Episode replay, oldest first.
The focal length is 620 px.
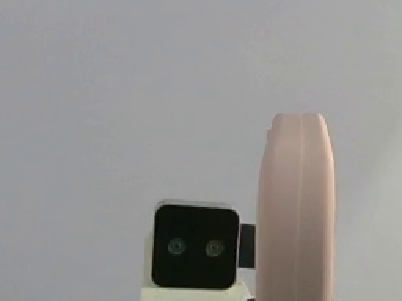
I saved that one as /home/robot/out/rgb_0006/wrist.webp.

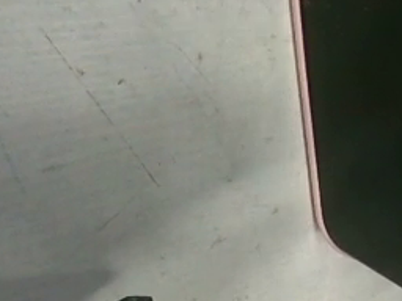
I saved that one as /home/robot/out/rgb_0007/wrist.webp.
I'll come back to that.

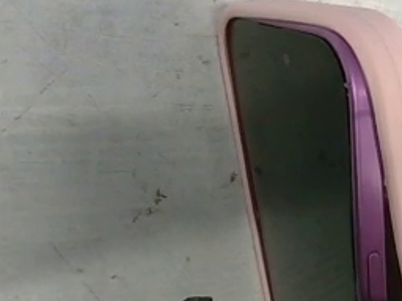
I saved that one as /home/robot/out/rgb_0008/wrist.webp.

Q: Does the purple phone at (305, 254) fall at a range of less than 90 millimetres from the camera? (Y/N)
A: N
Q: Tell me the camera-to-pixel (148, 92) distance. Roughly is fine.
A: 181 millimetres
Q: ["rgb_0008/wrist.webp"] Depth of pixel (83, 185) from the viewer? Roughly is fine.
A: 182 millimetres
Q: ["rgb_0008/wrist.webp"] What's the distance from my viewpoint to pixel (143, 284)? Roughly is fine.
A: 195 millimetres
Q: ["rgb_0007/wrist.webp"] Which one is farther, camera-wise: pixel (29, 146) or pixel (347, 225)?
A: pixel (347, 225)
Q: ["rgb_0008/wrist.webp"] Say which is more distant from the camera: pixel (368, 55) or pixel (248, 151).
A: pixel (248, 151)
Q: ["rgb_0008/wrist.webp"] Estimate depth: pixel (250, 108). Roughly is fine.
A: 175 millimetres
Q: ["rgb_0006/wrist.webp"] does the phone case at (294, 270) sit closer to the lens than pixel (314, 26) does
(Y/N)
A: Y
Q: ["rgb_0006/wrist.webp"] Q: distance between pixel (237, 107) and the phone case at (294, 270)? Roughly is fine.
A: 738 millimetres
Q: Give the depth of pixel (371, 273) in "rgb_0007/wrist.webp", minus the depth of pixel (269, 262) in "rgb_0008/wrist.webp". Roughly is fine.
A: 53 millimetres
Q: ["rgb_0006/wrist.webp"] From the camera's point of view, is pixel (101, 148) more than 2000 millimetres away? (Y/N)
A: N
